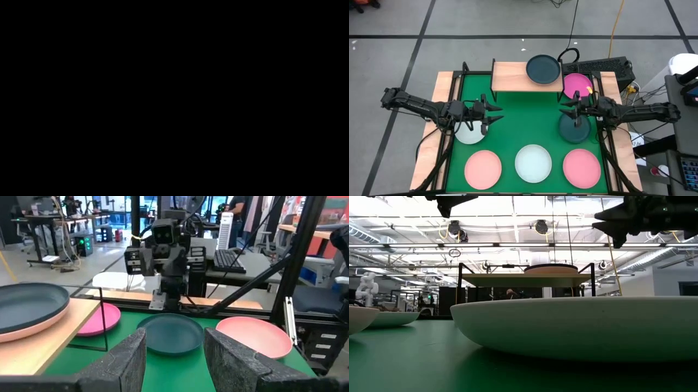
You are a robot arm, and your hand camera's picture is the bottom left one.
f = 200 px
whats the distance to the pink plate at x=1, y=338 from the gripper fingers
Options: 14.9 centimetres | 30.5 centimetres
30.5 centimetres
